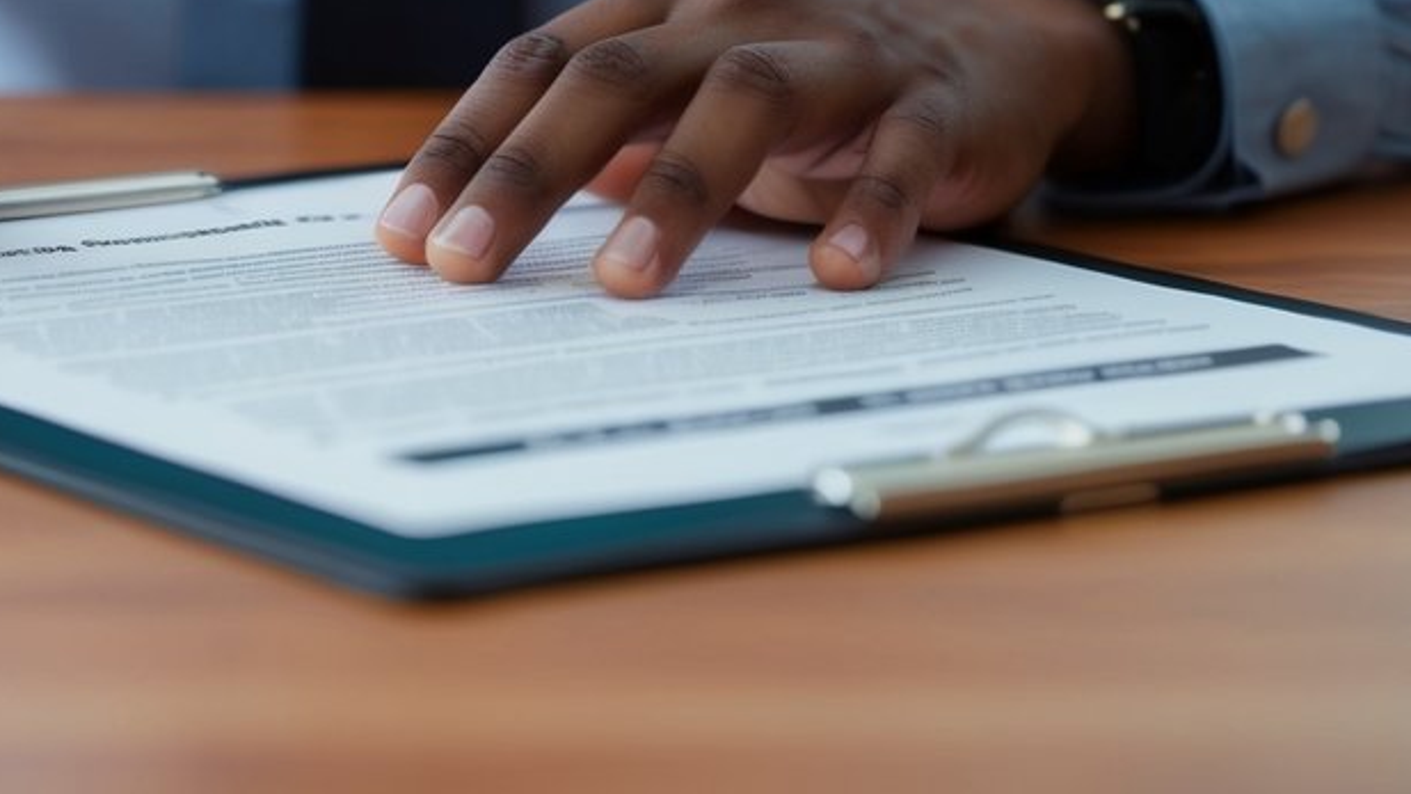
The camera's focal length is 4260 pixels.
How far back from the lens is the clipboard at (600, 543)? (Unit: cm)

It's about 63.8 cm away.

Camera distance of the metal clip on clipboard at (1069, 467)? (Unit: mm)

Estimated at 669 mm.

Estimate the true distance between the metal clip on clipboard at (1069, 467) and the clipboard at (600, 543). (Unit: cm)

8.2 cm

